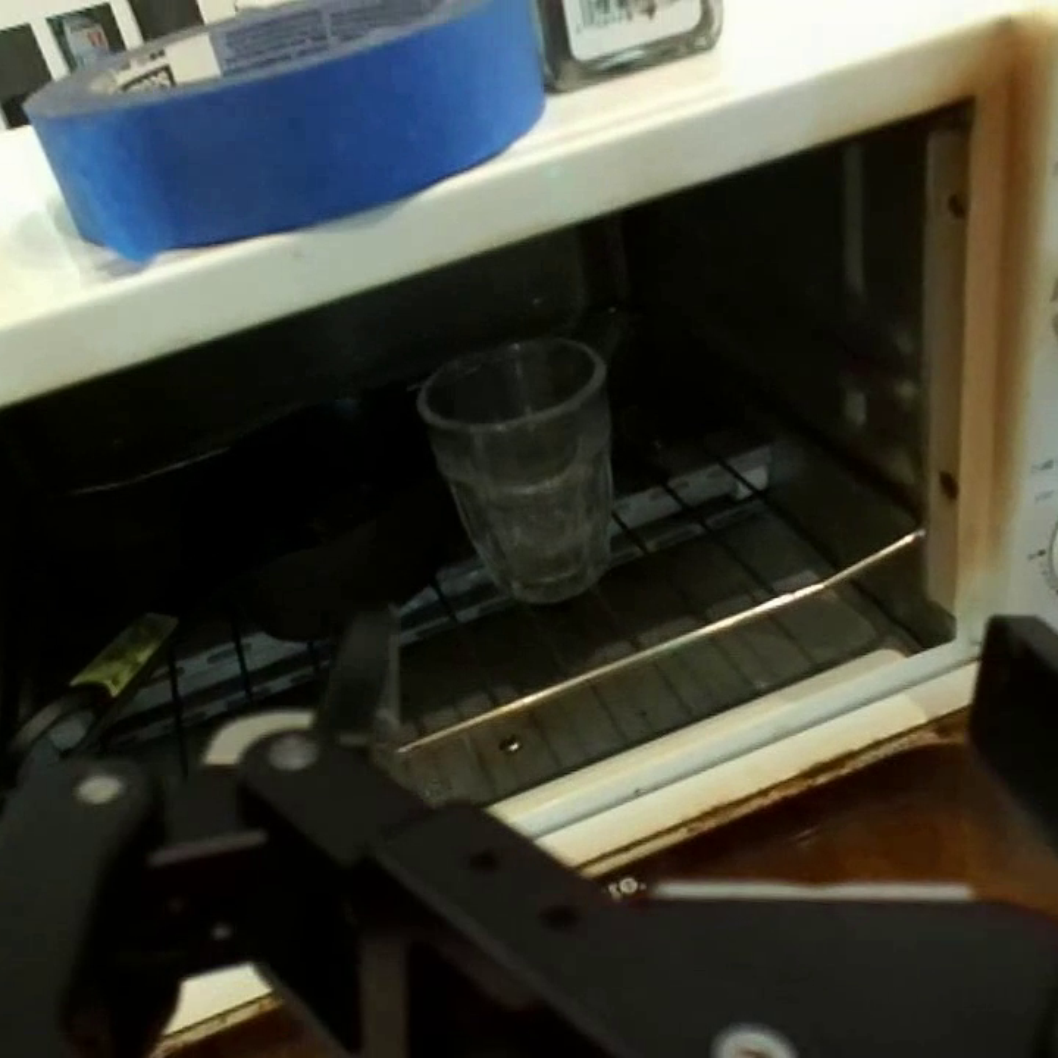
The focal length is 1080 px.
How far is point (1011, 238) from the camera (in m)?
0.242
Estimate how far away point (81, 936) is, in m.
0.087
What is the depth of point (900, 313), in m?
0.276
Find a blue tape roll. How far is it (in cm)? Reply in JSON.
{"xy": [276, 119], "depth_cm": 18.7}
